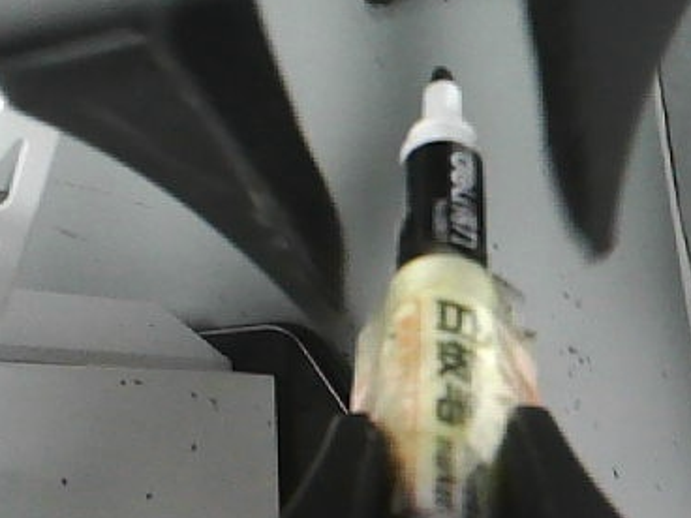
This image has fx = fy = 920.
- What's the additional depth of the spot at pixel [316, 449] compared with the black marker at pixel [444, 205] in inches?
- Close to 31.5 in.
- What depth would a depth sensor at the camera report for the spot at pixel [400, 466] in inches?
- Roughly 4.2 in from the viewpoint.
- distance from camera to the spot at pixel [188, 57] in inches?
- About 4.5 in.
